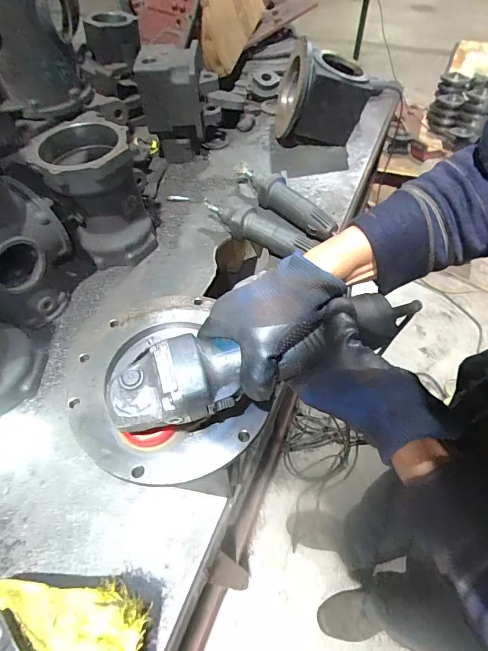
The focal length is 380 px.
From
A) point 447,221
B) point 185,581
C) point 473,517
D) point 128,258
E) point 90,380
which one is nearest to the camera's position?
point 473,517

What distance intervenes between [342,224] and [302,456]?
0.748 meters

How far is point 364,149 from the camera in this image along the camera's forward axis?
1002 millimetres

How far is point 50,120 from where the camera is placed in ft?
2.372

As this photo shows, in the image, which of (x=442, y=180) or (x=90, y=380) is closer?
(x=442, y=180)

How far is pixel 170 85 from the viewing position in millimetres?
851

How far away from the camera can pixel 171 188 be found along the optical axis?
936mm

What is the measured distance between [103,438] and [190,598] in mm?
255

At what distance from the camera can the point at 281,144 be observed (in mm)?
1006

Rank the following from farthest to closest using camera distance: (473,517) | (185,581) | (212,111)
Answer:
(212,111), (185,581), (473,517)

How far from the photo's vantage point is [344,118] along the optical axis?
91.4 cm

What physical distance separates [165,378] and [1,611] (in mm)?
391

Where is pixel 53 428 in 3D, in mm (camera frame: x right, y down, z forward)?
(-301, 163, 597)

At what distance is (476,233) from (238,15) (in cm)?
114.4

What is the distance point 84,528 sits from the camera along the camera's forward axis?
512 mm

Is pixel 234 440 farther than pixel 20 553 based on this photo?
No

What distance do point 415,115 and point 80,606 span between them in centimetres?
210.9

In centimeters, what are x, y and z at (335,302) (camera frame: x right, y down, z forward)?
(8.0, -2.0, 33.3)

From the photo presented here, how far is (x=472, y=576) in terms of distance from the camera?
0.774 feet

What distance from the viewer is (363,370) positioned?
0.980 feet

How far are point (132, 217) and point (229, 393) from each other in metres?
0.552

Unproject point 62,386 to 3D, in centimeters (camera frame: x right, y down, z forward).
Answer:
(-30.7, 10.4, 64.0)

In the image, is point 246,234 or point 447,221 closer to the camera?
point 447,221
